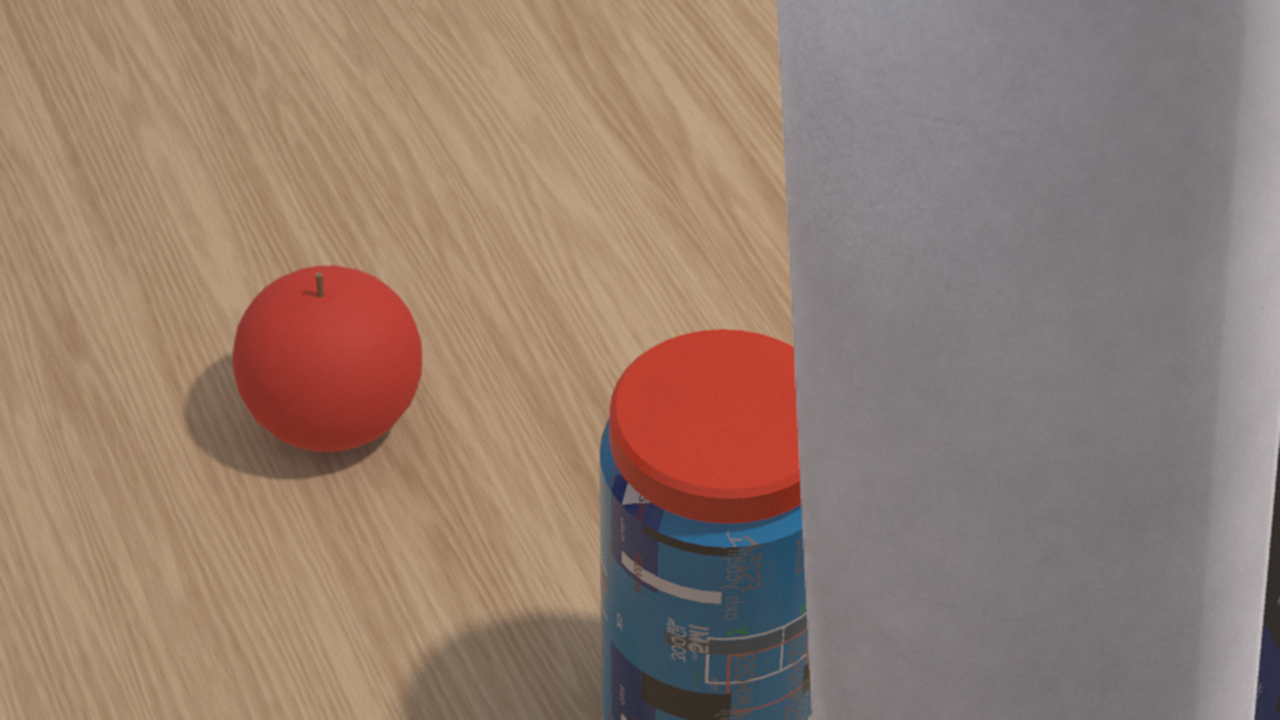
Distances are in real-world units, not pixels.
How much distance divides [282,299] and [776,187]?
235 millimetres

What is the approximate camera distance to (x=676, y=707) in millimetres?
840

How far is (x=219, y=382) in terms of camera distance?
1.011m

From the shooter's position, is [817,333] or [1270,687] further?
[1270,687]

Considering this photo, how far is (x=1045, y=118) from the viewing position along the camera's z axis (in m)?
0.313

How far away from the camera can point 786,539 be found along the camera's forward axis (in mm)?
785

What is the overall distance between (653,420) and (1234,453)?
44.1 cm

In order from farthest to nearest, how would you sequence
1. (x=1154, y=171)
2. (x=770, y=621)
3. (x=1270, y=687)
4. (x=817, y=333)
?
(x=770, y=621) > (x=1270, y=687) > (x=817, y=333) > (x=1154, y=171)

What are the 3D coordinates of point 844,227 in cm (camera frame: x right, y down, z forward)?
(2.6, -1.7, 33.9)

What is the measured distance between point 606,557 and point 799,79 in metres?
0.498

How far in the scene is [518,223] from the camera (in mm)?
1075

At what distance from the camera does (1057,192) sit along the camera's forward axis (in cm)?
31.9

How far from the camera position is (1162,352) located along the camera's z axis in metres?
0.336

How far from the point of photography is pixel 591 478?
978mm

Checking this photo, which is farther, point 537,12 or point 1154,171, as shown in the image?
point 537,12

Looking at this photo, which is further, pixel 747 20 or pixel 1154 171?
pixel 747 20

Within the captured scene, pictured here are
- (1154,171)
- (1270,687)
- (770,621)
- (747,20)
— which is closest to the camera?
(1154,171)

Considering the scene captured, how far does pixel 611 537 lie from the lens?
0.811 m

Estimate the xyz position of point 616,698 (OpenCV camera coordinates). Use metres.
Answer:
(-0.008, 0.110, 0.863)

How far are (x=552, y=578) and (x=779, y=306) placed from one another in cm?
16.3

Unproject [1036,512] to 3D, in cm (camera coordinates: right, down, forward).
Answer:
(5.2, 2.0, 34.9)

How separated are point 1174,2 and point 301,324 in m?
0.666

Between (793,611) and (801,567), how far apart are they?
0.064 ft
